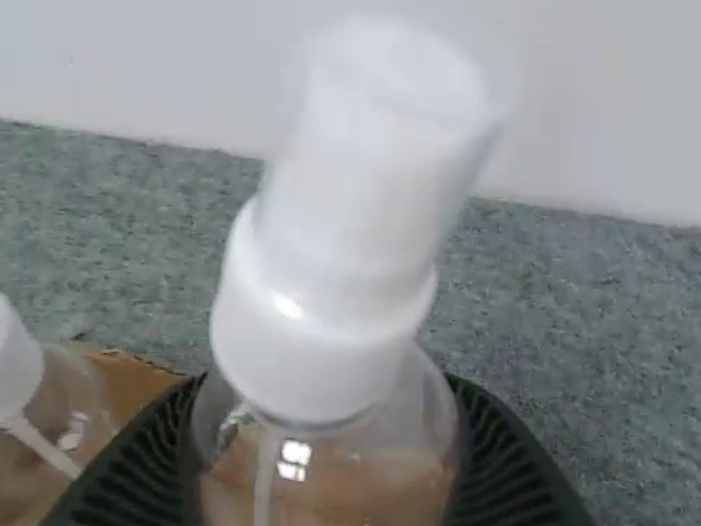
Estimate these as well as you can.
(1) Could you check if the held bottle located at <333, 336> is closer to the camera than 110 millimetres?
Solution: Yep
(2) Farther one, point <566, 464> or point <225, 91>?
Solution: Point <225, 91>
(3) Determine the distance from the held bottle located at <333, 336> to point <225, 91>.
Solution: Roughly 253 millimetres
